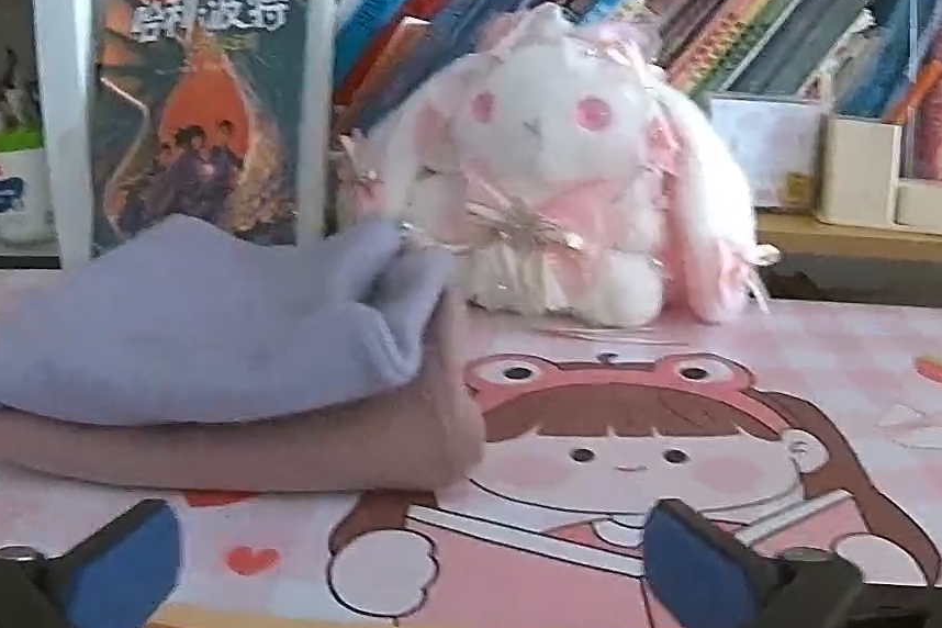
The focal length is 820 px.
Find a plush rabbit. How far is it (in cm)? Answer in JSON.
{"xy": [583, 189], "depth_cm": 43.0}
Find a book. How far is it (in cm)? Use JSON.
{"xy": [211, 100], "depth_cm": 50.6}
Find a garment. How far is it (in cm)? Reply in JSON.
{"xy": [296, 352], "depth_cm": 26.8}
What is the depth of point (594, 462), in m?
0.311
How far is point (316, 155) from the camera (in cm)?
50.1
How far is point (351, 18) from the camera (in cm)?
57.3
